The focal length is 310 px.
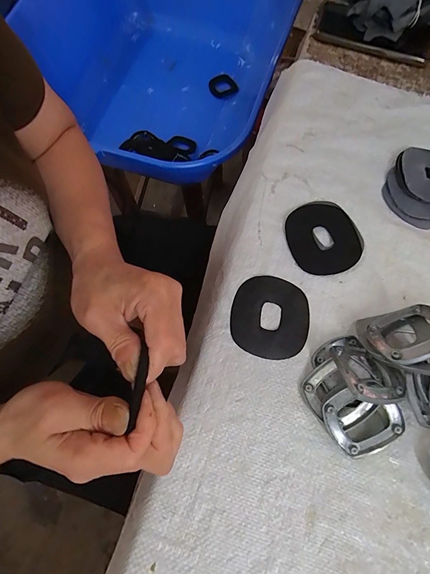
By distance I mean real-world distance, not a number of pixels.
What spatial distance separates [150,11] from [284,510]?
3.300 ft

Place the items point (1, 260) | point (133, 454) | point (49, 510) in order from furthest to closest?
point (49, 510) → point (1, 260) → point (133, 454)

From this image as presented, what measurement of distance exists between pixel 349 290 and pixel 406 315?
5.8 cm

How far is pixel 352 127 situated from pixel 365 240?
0.160m

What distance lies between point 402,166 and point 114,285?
350 mm

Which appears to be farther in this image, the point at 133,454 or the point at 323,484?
the point at 323,484

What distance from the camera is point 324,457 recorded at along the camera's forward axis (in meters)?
0.276

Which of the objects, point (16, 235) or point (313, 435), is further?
point (313, 435)

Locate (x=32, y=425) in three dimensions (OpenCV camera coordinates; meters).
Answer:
(-0.109, 0.082, 0.187)

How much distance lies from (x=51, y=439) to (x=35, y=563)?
3.102ft

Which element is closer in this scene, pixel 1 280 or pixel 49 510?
pixel 1 280

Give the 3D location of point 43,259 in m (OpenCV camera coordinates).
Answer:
(-0.156, -0.025, 0.285)

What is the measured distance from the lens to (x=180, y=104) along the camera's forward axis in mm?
740

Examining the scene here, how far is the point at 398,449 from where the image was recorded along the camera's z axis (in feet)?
0.916

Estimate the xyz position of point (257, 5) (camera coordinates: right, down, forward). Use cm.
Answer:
(9.8, -64.5, 71.8)

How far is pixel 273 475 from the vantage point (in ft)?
0.885

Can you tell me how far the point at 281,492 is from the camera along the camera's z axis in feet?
0.873

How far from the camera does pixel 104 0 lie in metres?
0.721

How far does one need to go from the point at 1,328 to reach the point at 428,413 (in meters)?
0.362

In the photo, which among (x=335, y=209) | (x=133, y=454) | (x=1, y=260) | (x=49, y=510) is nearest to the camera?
(x=133, y=454)

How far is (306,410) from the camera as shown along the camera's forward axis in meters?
0.288

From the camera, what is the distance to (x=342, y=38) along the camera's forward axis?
435mm

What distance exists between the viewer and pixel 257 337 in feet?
0.999
